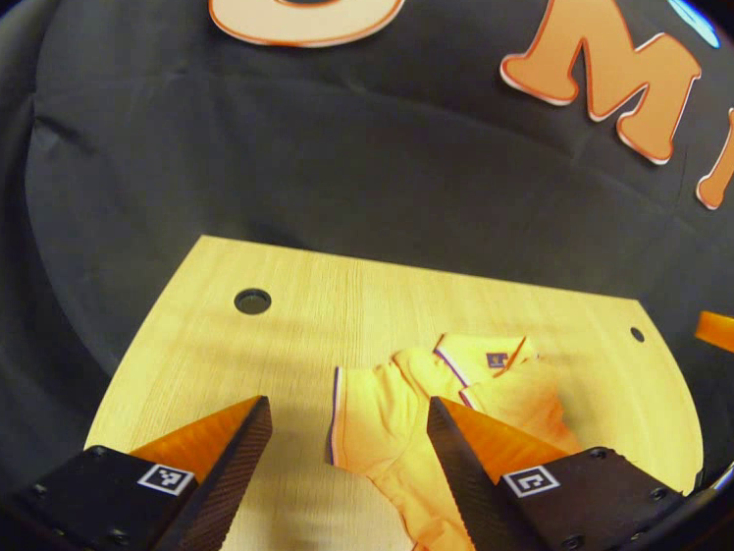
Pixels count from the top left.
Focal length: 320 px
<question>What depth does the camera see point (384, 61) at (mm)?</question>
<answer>314 mm.</answer>
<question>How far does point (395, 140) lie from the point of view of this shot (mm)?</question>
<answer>407 mm.</answer>
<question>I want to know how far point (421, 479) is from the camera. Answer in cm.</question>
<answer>27.2 cm.</answer>
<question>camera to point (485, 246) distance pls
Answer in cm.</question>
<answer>54.9 cm.</answer>
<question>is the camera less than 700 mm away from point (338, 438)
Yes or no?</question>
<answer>Yes.</answer>
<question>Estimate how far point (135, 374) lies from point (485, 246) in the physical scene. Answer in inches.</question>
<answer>23.7 in.</answer>
